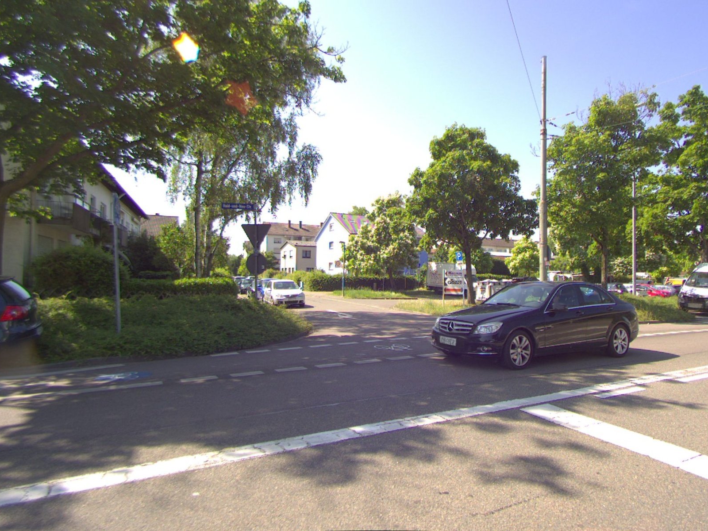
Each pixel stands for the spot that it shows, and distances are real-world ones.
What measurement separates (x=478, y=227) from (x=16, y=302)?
22.4 meters

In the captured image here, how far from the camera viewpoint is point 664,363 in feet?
23.4

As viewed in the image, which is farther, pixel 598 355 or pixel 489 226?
pixel 489 226

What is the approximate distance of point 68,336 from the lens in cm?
876

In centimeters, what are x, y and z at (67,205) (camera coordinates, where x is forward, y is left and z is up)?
(1847, 1162, 233)

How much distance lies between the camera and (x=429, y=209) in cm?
2279

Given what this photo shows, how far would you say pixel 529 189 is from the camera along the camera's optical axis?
1945 centimetres

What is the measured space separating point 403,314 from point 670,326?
9.19 meters

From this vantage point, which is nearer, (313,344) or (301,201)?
(313,344)

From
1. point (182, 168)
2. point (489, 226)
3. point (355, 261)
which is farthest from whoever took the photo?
point (355, 261)

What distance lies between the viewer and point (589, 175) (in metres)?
17.9

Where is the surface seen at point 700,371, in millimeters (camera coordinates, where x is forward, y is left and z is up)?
(6671, -5564, -1639)

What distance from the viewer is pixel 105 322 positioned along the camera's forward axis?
9.61 m

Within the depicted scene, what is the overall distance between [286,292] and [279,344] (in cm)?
1345

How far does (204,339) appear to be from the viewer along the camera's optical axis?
359 inches

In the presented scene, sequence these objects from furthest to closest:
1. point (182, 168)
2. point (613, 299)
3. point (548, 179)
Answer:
point (548, 179), point (182, 168), point (613, 299)

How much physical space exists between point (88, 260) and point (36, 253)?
358 cm

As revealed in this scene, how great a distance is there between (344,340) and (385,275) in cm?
3855

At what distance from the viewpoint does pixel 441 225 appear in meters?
27.3

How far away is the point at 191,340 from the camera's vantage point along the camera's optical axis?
29.6ft

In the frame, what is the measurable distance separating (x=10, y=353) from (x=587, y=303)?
10.00 metres

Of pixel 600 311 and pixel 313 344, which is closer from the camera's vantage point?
pixel 600 311

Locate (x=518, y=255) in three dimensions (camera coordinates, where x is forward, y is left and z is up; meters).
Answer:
(51.17, -19.79, 1.21)
